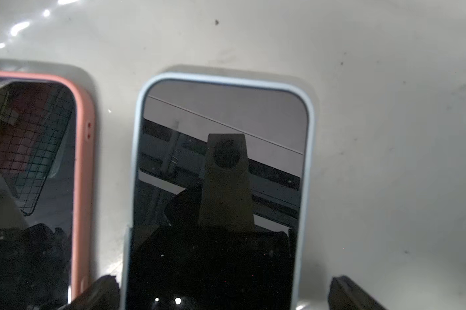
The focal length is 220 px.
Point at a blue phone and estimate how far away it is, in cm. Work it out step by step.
Position in the image: (221, 172)
Opposite edges: (132, 216), (302, 230)
Size in pixels = sqrt((302 - 132)^2 + (230 - 216)^2) = 171 px
Physical size ≈ 7.6 cm
Distance = focal length * physical size / size in pixels = 220 * 7.6 / 171 = 9.8 cm
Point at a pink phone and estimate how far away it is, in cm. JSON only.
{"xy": [4, 138], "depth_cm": 9.7}
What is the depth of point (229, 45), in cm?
9.7
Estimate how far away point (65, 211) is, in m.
0.098
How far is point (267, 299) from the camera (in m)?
0.098
